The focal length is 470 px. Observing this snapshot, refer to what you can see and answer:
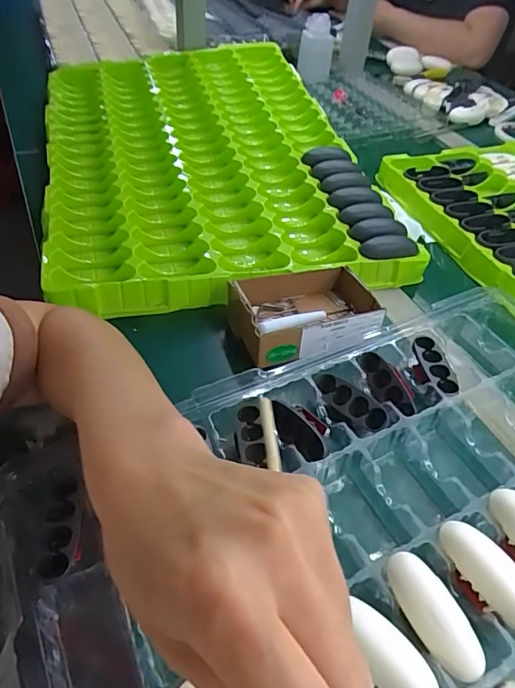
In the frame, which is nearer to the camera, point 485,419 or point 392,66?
point 485,419

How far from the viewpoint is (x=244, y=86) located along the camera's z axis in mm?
726

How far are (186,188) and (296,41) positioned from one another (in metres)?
0.57

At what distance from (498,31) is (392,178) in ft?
2.56

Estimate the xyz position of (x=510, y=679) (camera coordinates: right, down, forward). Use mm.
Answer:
(134, 178, 252)

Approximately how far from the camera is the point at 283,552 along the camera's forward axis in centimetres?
12.6

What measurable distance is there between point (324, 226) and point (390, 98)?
51.4 cm

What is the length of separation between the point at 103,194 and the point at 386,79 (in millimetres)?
734

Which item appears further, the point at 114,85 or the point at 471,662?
the point at 114,85

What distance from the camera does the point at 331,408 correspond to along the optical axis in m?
0.36

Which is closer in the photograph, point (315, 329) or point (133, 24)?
point (315, 329)

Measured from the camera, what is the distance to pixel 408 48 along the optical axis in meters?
1.03

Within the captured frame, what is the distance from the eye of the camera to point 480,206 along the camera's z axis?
601 millimetres

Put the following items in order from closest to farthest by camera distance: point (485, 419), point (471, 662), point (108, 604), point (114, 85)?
point (471, 662) → point (108, 604) → point (485, 419) → point (114, 85)

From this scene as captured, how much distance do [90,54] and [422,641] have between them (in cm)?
94.8

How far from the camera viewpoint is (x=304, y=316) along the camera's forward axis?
0.41 meters

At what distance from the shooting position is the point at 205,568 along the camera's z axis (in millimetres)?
117

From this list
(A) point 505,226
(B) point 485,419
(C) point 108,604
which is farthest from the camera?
(A) point 505,226

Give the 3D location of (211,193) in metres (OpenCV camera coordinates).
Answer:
(-0.056, -0.181, 0.574)

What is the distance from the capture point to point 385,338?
1.340 ft

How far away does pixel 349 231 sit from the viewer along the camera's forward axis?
1.691ft

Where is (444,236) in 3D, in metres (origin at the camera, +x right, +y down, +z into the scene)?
(0.228, -0.131, 0.577)

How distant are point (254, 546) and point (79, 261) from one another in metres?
0.41
